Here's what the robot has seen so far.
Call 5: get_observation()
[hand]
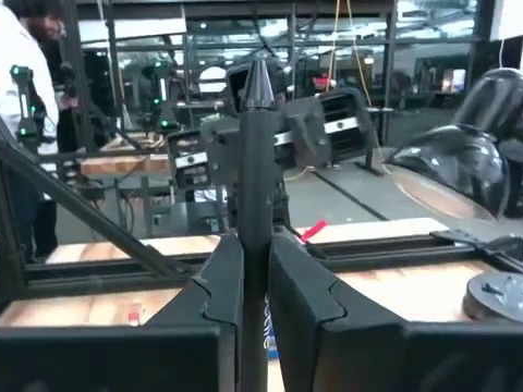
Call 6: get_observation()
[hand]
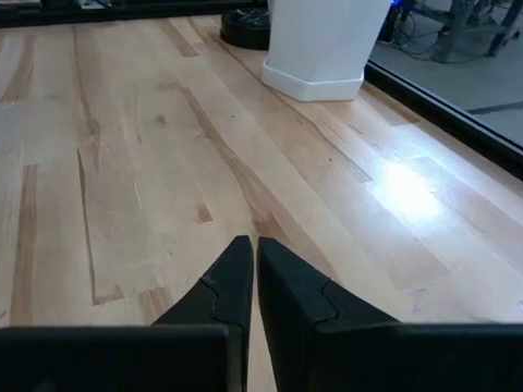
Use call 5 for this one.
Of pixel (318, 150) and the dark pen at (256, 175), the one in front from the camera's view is the dark pen at (256, 175).
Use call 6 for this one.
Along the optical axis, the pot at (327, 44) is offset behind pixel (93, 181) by 98 millimeters.
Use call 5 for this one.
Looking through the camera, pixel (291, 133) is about 321 millimeters away.
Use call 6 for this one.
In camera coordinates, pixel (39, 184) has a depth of 262 millimeters.
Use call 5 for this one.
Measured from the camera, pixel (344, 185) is 3804 millimeters away.
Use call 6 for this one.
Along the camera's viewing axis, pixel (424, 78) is 2395 millimeters out.
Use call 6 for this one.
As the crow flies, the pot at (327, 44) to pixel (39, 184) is 303 millimeters.
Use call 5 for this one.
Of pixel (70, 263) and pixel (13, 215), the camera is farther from pixel (70, 263).
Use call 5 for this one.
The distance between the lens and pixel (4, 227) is 439 millimeters.
